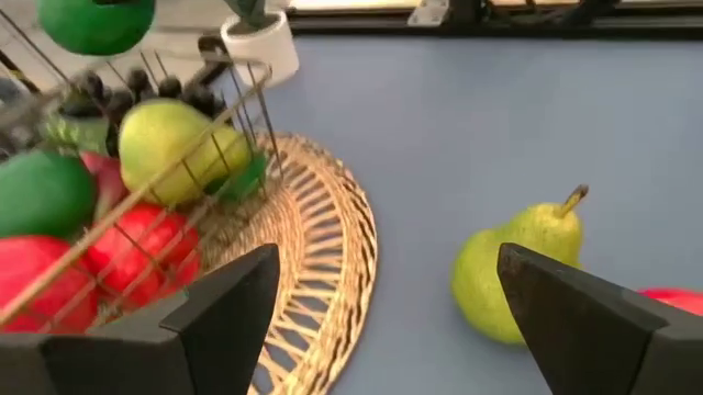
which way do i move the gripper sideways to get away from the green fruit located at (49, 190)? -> Right
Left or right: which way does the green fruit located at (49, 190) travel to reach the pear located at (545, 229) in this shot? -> Right
